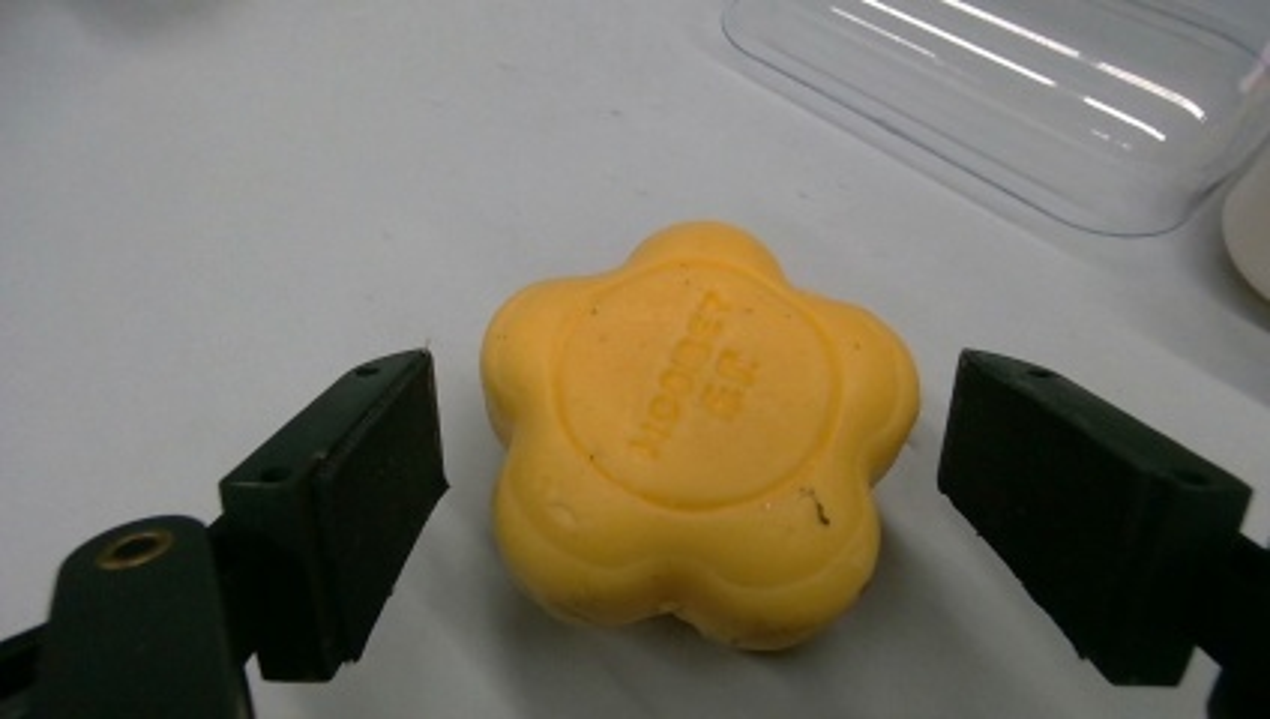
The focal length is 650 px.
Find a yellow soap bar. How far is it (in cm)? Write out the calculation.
Pixel: (702, 393)
Opposite edges: (487, 396), (889, 461)
Apparent span = √((889 − 487)² + (461 − 396)²) = 407 px
Actual span ≈ 5.7 cm
Depth = focal length × actual span / apparent span = 650 × 5.7 / 407 = 9.1 cm
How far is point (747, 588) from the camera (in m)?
0.078
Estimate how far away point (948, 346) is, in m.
0.129
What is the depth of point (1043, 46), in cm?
17.9
